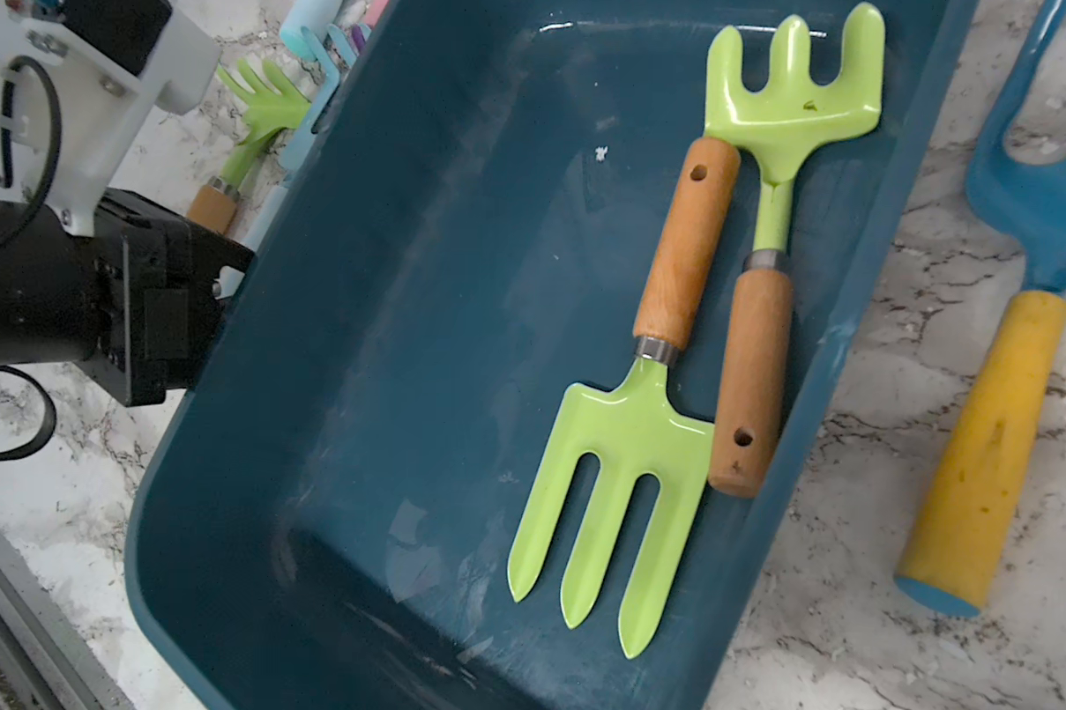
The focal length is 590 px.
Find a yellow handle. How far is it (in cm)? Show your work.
Position in the image: (953, 550)
Edge pixels: (934, 609), (1037, 291)
Span in pixels = √((1037 − 934)² + (609 − 291)²) = 334 px
True span ≈ 10.2 cm
Depth = focal length × true span ÷ span in pixels = 590 × 10.2 ÷ 334 = 18.0 cm
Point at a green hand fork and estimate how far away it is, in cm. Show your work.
Position in the image: (623, 425)
Edge pixels: (570, 627), (733, 147)
Span in pixels = √((733 − 570)² + (627 − 147)²) = 507 px
True span ≈ 18.8 cm
Depth = focal length × true span ÷ span in pixels = 590 × 18.8 ÷ 507 = 21.9 cm
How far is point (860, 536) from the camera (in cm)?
20.9
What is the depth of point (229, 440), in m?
0.263
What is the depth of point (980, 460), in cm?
18.2
